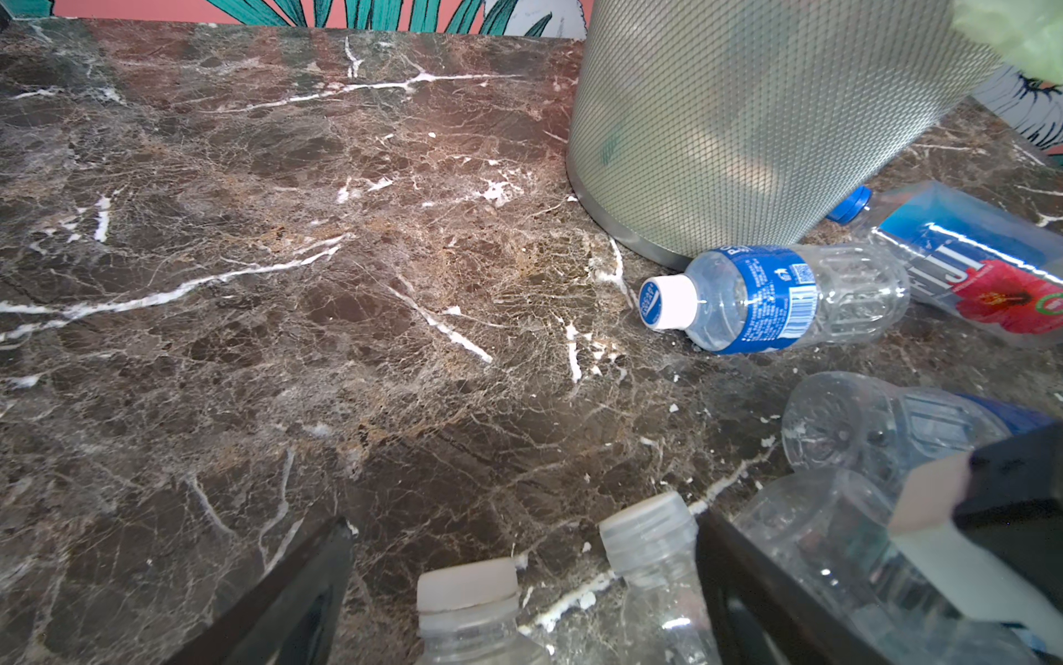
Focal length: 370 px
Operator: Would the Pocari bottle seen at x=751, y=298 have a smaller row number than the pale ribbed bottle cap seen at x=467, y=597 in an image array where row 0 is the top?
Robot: Yes.
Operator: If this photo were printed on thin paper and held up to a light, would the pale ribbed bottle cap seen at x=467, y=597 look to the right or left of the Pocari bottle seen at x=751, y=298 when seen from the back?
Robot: Right.
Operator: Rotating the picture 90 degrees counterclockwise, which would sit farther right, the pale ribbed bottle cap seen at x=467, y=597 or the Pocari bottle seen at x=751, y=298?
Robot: The pale ribbed bottle cap.
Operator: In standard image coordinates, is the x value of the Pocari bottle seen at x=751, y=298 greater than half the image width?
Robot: Yes.
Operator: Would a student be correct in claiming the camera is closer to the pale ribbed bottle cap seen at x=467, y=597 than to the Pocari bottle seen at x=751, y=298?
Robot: Yes.
